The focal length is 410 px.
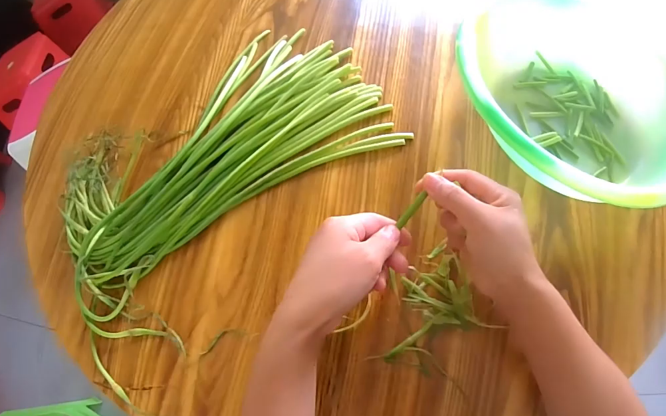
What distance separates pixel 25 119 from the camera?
96.3cm

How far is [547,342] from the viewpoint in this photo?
276mm

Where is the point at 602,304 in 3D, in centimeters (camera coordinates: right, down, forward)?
(27.2, 8.7, 33.8)

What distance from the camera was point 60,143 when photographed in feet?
1.747

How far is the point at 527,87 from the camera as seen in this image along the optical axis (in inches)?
17.71

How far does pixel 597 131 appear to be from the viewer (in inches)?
16.26

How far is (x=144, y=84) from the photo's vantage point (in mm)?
546

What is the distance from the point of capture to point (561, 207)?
1.256 feet

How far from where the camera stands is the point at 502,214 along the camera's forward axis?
0.296m

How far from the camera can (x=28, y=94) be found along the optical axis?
1.002 meters

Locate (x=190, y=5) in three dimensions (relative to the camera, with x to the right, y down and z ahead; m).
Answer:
(-0.247, -0.362, 0.621)
